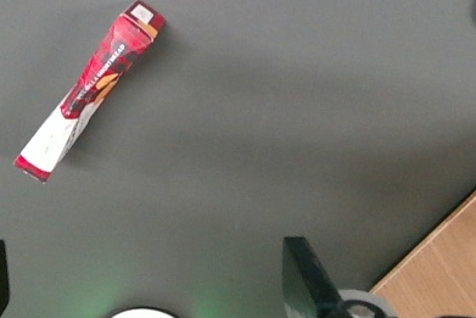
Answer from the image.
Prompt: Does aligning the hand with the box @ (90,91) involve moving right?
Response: no

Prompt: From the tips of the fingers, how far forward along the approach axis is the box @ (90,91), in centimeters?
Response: Approx. 31.8 centimeters.

